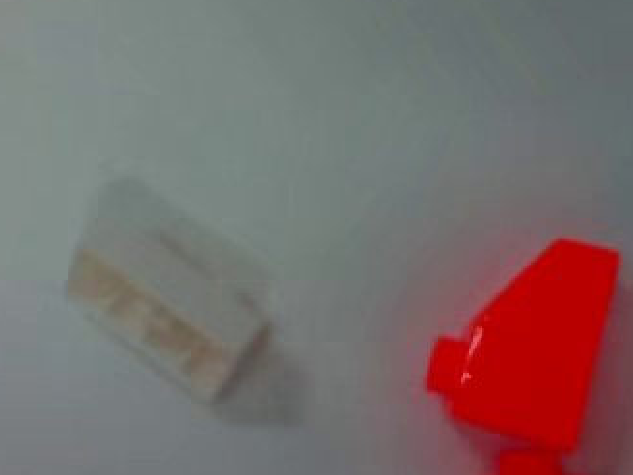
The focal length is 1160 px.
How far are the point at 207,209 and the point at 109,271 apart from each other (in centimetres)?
2.1

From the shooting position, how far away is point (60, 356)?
0.634 feet

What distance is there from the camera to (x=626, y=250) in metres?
0.194

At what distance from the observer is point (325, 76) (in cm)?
19.8

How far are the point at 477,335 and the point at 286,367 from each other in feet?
0.106

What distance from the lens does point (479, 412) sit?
0.180 meters

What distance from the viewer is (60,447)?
7.54 inches

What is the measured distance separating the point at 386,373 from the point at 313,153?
1.51 inches

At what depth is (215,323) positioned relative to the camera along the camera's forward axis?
0.184 metres

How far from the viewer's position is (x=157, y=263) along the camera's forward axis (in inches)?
7.36

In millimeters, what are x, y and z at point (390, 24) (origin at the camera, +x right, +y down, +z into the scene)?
(13, -36, 199)

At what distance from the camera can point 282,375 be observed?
19.3 centimetres

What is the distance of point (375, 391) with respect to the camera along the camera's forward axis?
192 millimetres

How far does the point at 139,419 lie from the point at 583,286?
0.242 feet

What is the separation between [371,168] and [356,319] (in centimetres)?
2.5

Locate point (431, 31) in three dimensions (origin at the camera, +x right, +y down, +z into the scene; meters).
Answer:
(0.019, -0.035, 0.198)

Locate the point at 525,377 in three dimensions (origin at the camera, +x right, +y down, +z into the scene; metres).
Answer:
(0.031, 0.021, 0.180)

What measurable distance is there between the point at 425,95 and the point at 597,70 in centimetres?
2.8
